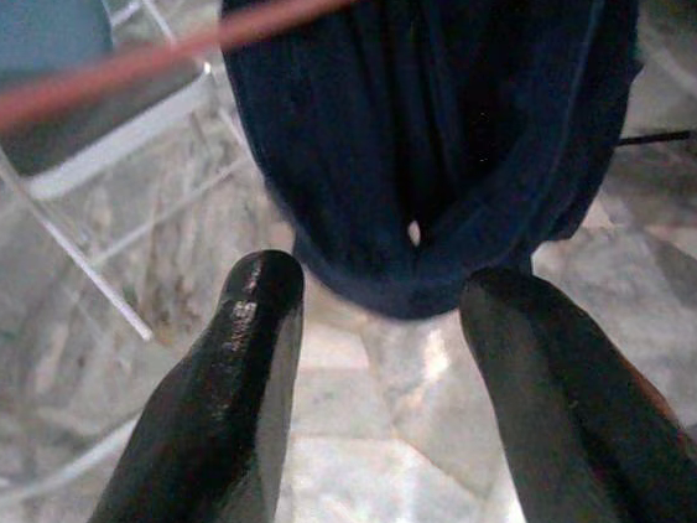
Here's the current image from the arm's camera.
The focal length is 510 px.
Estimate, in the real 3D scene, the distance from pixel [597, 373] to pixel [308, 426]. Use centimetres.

83

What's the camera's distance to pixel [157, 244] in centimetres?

119

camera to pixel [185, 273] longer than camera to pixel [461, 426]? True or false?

True.

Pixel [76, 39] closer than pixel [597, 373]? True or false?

False.

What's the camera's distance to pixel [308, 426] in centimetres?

84

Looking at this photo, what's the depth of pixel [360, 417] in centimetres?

83

